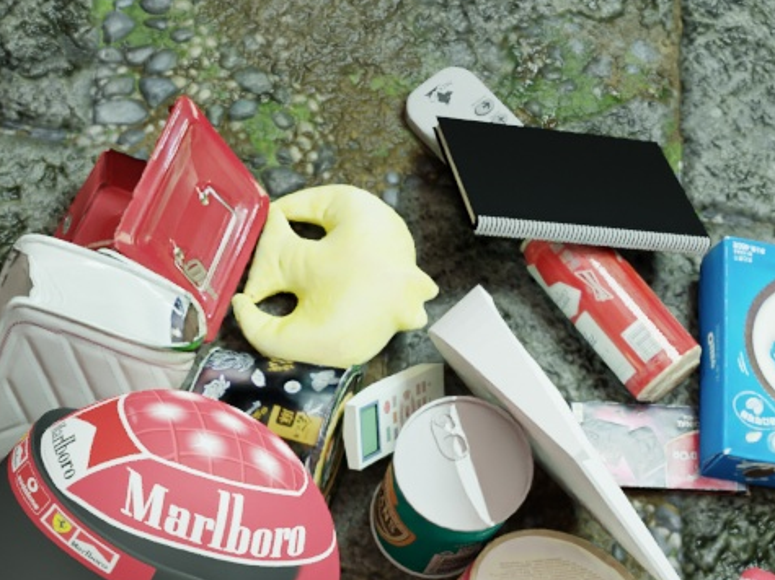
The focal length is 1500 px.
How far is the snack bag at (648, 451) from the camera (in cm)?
123.0
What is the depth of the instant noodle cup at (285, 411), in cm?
112.3
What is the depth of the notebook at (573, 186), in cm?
123.3
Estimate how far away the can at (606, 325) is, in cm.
123.2
